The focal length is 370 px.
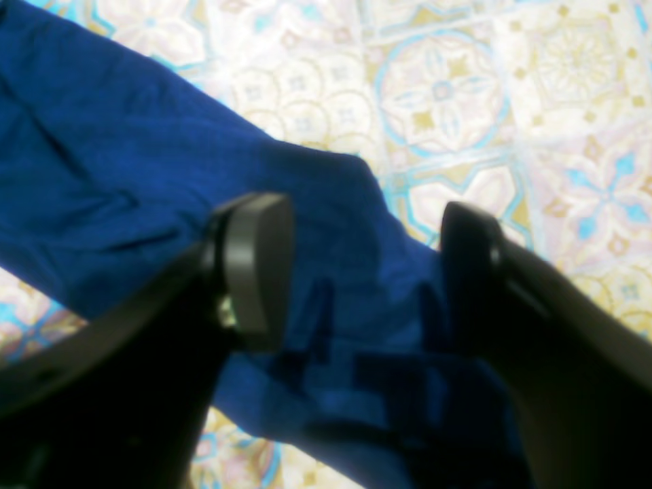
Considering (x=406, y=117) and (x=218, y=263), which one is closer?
(x=218, y=263)

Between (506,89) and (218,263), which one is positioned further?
(506,89)

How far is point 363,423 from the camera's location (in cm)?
21.0

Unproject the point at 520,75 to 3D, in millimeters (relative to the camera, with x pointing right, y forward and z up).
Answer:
(127, 232, 110)

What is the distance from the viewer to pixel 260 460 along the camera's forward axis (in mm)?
222

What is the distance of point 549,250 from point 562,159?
6.0 centimetres

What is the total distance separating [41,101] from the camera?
0.822ft

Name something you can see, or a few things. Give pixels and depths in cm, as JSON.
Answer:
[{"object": "shirt", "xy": [130, 177], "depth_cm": 23.9}]

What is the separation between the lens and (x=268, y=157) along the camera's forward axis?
22.2 cm

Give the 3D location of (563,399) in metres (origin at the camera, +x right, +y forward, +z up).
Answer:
(0.043, 0.063, -0.028)

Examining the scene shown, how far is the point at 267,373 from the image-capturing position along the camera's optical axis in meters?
0.22

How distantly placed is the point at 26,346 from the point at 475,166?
29.4 cm

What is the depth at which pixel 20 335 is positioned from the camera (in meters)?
0.24

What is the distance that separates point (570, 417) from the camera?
0.203 ft

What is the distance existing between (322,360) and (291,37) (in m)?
0.21

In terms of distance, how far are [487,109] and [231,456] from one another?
26.5cm

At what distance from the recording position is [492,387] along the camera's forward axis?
7.48 inches
